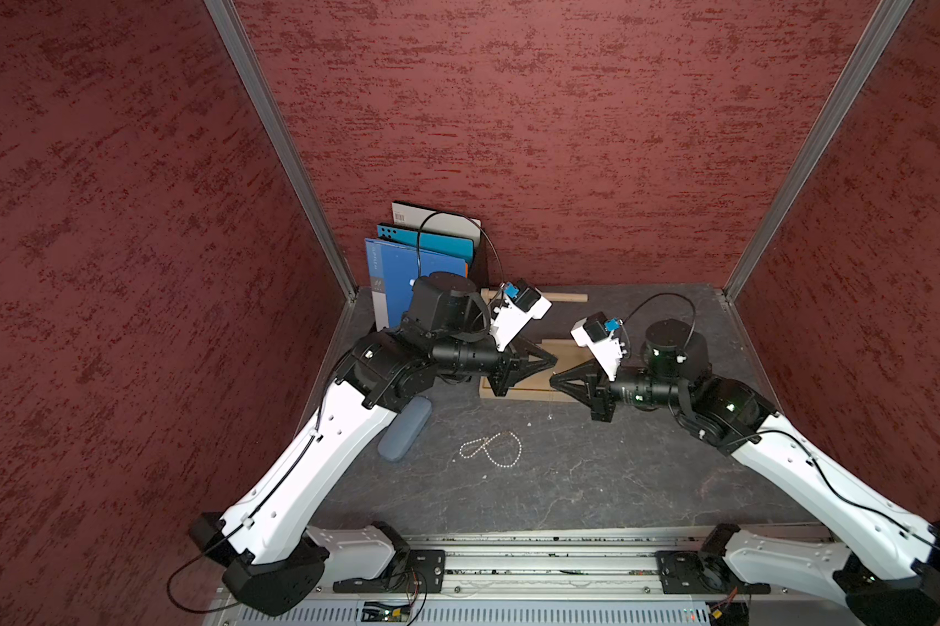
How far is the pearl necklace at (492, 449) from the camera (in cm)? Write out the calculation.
Edge pixels: (460, 449), (523, 449)
True size ~ 14.5 cm
Size in the image = 523 - 460 = 63 px
Focal length ~ 400 px
Depth = focal length * true size / size in the image = 400 * 14.5 / 63 = 92.1 cm
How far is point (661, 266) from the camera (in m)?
1.205
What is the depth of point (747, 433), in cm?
45.7
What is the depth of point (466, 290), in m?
0.460
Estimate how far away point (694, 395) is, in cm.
50.3
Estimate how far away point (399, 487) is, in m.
0.858
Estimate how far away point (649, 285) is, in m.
1.254
